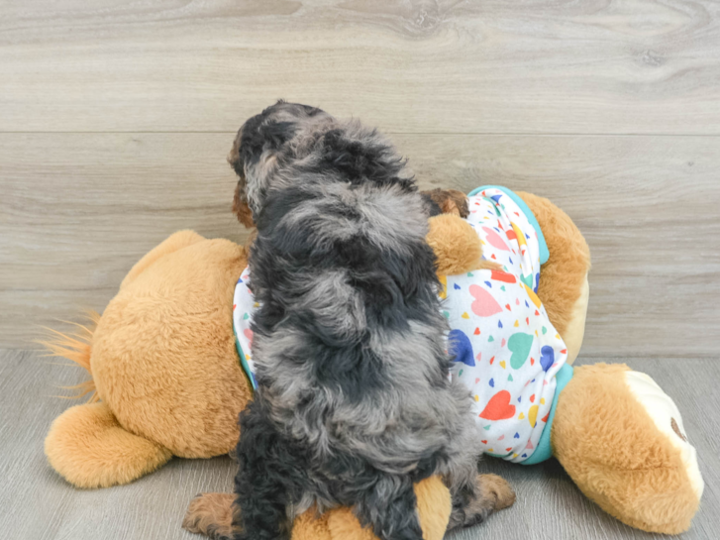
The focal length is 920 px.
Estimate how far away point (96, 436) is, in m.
0.613
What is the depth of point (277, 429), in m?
0.500
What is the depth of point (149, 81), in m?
0.668
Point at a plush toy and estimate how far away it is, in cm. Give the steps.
Position in the image: (209, 386)
Endpoints: (51, 347), (679, 426)
Size in the image = √((679 - 51)² + (426 - 347)²) = 633 px
Actual size ≈ 41.0 cm
Depth = focal length × actual size / size in the image = 920 × 41.0 / 633 = 59.6 cm
